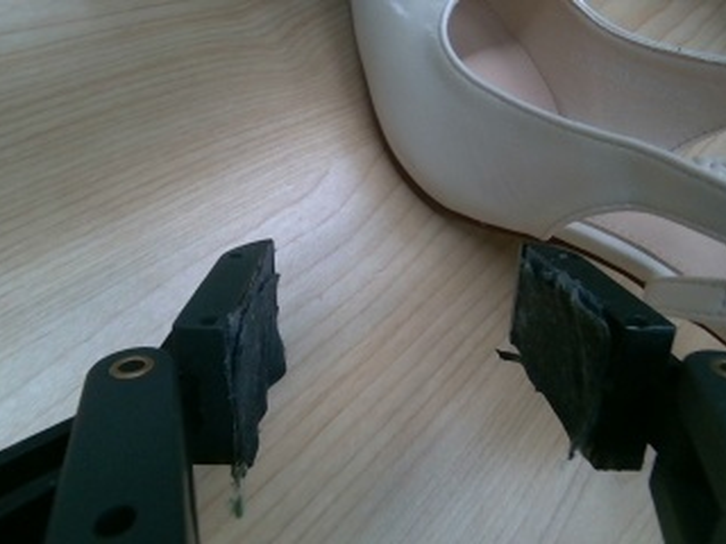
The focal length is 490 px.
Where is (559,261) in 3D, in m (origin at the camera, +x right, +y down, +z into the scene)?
(0.036, -0.002, 0.091)

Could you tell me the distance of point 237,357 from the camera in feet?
0.235

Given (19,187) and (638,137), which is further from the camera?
(638,137)

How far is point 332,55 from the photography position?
0.568 ft

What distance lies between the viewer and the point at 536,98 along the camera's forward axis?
18.9 centimetres

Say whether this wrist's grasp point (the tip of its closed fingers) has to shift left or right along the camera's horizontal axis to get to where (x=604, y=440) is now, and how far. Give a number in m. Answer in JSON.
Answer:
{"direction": "right", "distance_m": 0.032}

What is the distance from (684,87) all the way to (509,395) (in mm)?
105

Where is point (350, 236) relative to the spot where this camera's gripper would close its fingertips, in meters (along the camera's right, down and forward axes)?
(-0.010, -0.013, 0.037)

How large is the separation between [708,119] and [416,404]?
4.64 inches

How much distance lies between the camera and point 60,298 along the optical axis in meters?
0.114

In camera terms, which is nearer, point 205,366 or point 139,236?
point 205,366

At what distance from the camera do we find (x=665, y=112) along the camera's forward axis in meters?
0.153

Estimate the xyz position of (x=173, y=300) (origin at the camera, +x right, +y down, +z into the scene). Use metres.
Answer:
(-0.048, 0.007, 0.124)

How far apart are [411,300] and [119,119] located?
3.89 inches

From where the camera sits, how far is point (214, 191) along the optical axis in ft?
0.454

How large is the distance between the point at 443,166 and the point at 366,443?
0.264 ft

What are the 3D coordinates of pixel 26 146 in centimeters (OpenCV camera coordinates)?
(-8.8, -3.3, 12.4)

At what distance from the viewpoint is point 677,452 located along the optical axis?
0.227 feet

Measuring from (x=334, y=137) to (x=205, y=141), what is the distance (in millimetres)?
41

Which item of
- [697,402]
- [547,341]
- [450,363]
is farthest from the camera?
[450,363]

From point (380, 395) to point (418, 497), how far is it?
0.028 m

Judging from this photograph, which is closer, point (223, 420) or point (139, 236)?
point (223, 420)

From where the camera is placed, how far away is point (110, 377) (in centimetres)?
6.3

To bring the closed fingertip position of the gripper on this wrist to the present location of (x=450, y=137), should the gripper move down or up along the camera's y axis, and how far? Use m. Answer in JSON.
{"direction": "up", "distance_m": 0.040}

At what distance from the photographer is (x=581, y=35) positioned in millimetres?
166

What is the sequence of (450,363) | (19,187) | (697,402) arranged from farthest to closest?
(450,363) > (19,187) > (697,402)

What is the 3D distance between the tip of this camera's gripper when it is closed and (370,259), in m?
0.037
